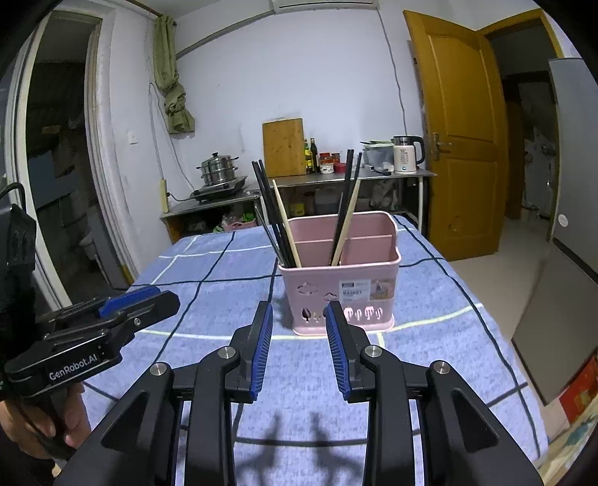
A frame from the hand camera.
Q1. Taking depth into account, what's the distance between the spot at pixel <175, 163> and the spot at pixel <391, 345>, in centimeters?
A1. The spot at pixel <391, 345> lies at a distance from the spot at pixel <175, 163> of about 186.5 cm.

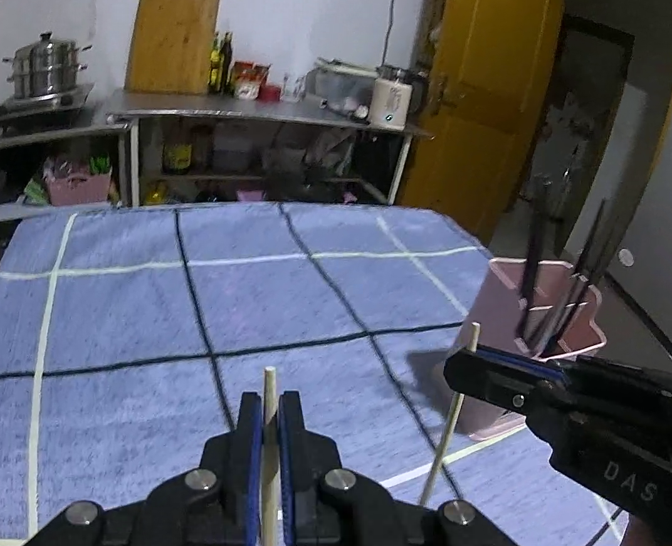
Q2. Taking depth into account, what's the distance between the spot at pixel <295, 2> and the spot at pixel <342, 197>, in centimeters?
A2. The spot at pixel <342, 197> lies at a distance from the spot at pixel <295, 2> of about 87.5 cm.

